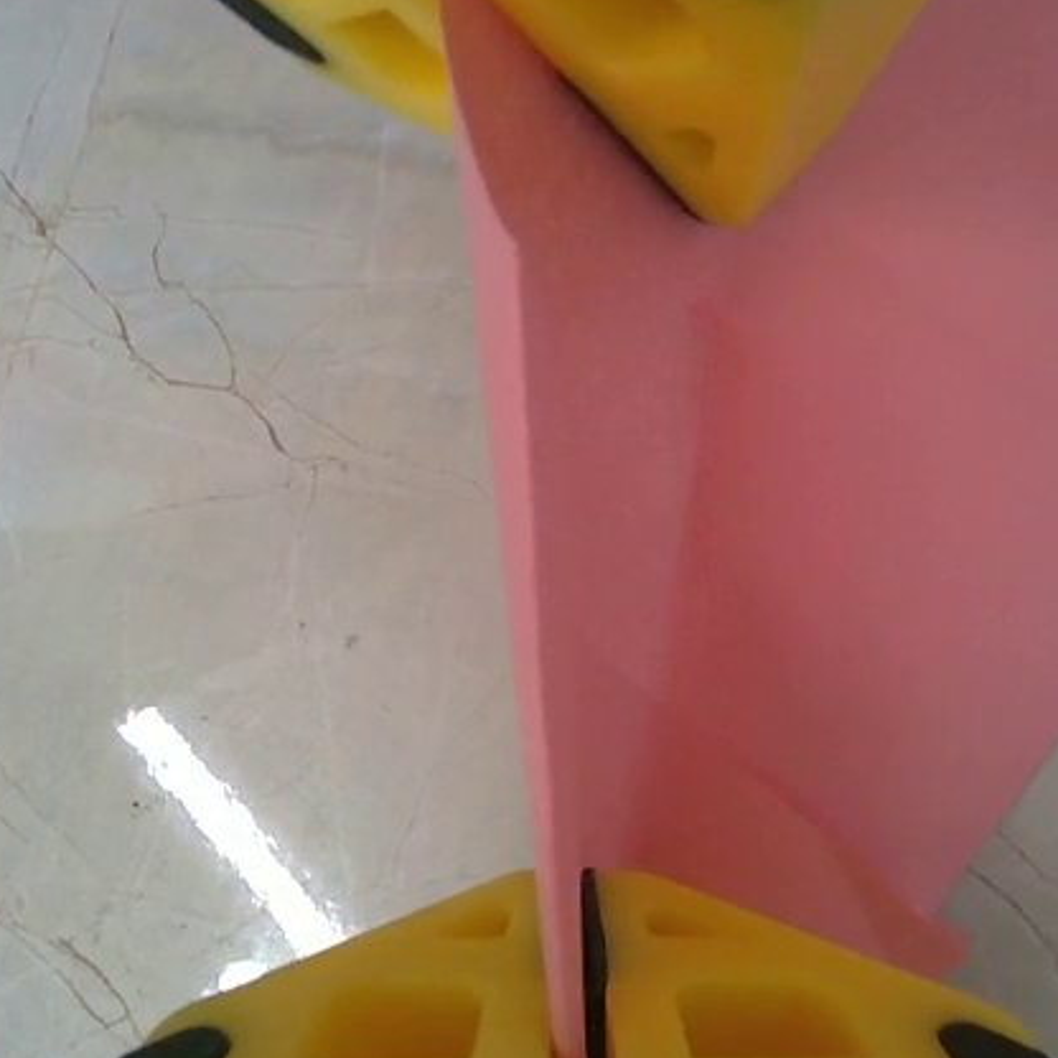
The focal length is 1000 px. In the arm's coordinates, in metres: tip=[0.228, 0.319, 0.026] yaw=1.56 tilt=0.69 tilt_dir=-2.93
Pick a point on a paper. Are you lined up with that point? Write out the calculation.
Paper: at (906, 441)
Spot straight below the gripper: (605, 897)
Offset right in the picture ≈ 0.034 m
Offset up in the picture ≈ 0.047 m
Picture right, in the arm's axes = (cos(yaw), sin(yaw)) = (cos(1.56), sin(1.56)) = (0.011, 1.000)
Picture up, in the arm's axes = (-sin(yaw), cos(yaw)) = (-1.000, 0.011)
Move = offset right · picture right + offset up · picture up = 0.034 · (0.011, 1.000) + 0.047 · (-1.000, 0.011) = (-0.047, 0.035) m
New position = tip + move = (0.228, 0.319) + (-0.047, 0.035) = (0.181, 0.354) m
Distance to move = √((-0.047)² + 0.035²) = 0.059 m
Lined up (within 0.02 m)? 0.059 ≥ 0.02, so no
